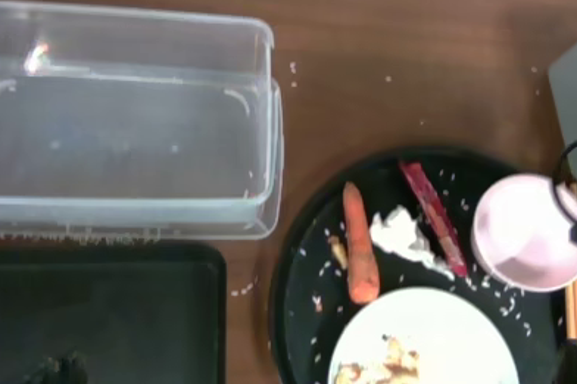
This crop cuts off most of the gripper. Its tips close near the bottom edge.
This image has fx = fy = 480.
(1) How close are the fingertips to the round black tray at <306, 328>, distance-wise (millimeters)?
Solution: 380
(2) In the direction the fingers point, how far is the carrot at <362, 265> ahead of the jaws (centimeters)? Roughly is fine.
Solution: 32
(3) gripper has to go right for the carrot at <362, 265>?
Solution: yes
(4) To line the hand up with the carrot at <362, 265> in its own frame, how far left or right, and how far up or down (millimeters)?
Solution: right by 36 and down by 191
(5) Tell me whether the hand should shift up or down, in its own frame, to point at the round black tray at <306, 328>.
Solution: down
